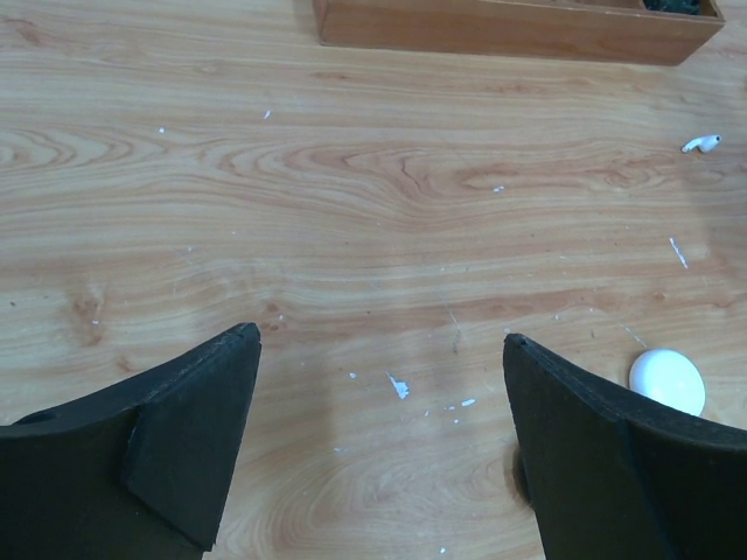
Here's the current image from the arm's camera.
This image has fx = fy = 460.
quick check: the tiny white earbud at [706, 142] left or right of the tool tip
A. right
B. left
A
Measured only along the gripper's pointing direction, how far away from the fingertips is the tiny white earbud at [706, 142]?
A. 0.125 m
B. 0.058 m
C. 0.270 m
C
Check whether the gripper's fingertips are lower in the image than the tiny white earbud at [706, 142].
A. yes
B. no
A
